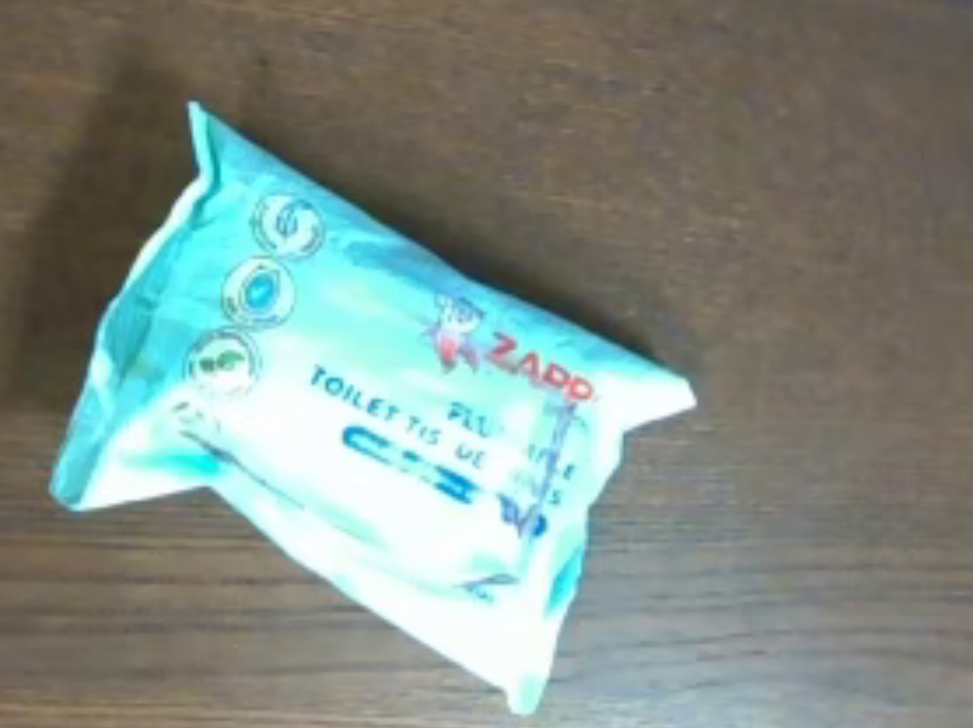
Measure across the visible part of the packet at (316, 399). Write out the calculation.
True size ≈ 10.8 cm
Endpoints: (116, 296), (585, 539)
Size in the image = sqrt((585 - 116)^2 + (539 - 296)^2) = 528 px
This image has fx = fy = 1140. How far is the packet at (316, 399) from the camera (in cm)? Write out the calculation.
Depth = focal length * true size / size in the image = 1140 * 10.8 / 528 = 23.3 cm
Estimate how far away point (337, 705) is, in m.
0.261
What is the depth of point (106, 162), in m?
0.238
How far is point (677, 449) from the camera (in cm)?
27.1
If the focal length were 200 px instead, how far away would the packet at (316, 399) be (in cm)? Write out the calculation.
Depth = focal length * true size / size in the image = 200 * 10.8 / 528 = 4.1 cm
